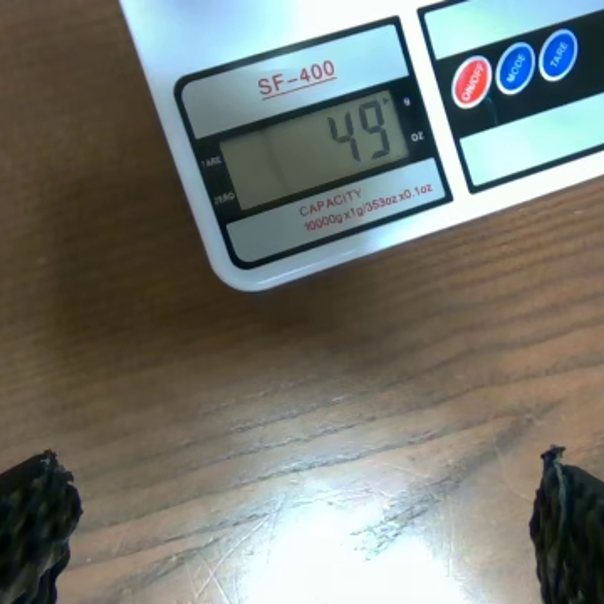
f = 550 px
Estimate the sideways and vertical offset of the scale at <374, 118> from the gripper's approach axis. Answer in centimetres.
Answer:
right by 1.9 centimetres, then up by 5.1 centimetres
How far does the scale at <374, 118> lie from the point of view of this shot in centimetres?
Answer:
approximately 15.5 centimetres
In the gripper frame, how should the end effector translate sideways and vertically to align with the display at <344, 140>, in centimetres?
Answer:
right by 1.1 centimetres, then up by 4.6 centimetres
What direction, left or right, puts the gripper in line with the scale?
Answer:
right
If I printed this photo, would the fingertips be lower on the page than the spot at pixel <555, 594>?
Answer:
no
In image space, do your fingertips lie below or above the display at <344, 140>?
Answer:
below
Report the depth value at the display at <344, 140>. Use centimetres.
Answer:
approximately 15.4 centimetres
